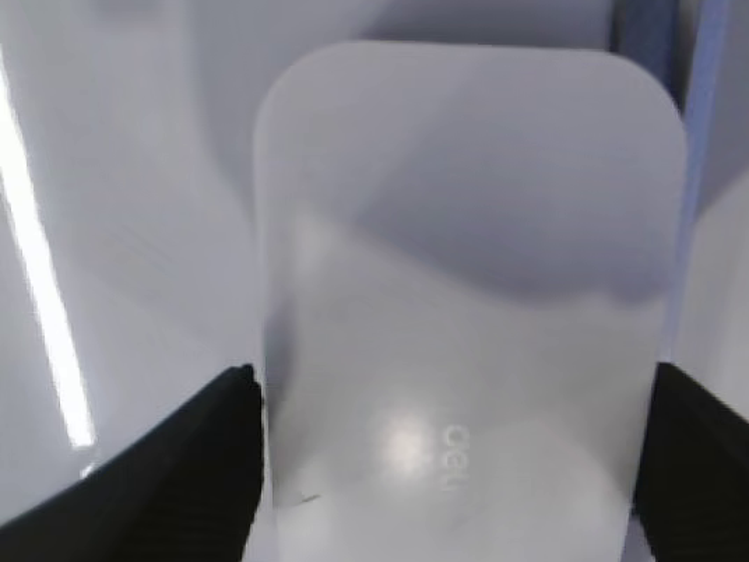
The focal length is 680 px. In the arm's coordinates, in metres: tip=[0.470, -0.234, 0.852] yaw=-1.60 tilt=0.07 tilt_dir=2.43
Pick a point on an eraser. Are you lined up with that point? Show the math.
Eraser: pixel (463, 318)
Going straight down, the gripper lands at: (443, 407)
Offset right in the image ≈ 0.002 m
Offset up in the image ≈ 0.023 m
Image right, in the arm's axes = (cos(yaw), sin(yaw)) = (cos(-1.60), sin(-1.60)) = (-0.029, -1.000)
Image up, in the arm's axes = (-sin(yaw), cos(yaw)) = (1.000, -0.029)
Move = offset right × image right + offset up × image up = 0.002 × (-0.029, -1.000) + 0.023 × (1.000, -0.029) = (0.023, -0.003) m
Target = tip + move = (0.470, -0.234) + (0.023, -0.003) = (0.493, -0.237) m
Length of the move = √(0.023² + (-0.003)²) = 0.023 m
Lined up (within 0.02 m)? 0.023 ≥ 0.02, so no
